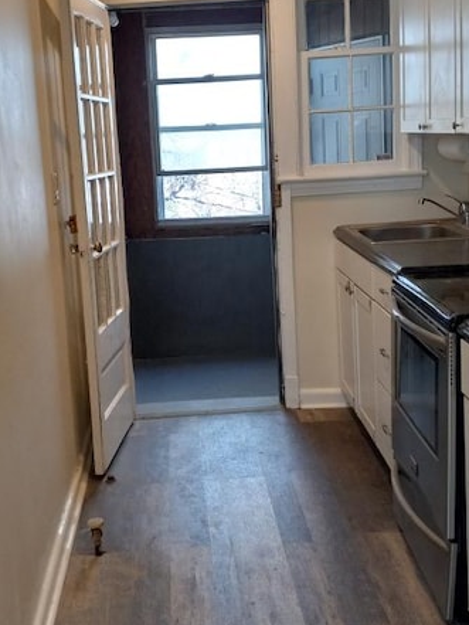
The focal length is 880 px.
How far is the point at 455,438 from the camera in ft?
8.06

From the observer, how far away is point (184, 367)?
5672 millimetres

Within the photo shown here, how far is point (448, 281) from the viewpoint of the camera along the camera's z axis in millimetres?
2947

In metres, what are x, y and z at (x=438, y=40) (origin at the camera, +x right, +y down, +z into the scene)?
(0.84, -1.13, 3.65)

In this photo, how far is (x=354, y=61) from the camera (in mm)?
4383

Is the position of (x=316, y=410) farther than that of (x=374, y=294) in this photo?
Yes

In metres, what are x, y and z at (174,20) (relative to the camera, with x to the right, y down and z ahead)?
(-0.39, -1.90, 5.68)

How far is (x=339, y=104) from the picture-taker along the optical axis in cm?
443

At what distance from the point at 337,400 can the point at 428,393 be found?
6.52ft

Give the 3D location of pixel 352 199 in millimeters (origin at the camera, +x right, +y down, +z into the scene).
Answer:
(594, -575, 4477)

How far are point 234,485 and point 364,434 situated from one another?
816mm

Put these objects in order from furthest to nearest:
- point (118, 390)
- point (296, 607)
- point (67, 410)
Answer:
point (118, 390) → point (67, 410) → point (296, 607)

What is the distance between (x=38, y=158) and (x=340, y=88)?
191cm

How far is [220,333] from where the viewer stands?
6029 mm

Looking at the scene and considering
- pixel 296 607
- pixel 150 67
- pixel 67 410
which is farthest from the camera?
pixel 150 67

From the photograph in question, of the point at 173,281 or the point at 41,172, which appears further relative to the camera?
the point at 173,281

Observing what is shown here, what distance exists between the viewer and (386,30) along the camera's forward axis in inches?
171

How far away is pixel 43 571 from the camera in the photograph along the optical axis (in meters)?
2.72

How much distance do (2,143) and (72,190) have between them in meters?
1.19

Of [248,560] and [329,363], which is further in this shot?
[329,363]

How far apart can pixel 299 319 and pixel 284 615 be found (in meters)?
2.10

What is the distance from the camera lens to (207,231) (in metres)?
5.93

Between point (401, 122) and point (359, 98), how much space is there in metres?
0.26
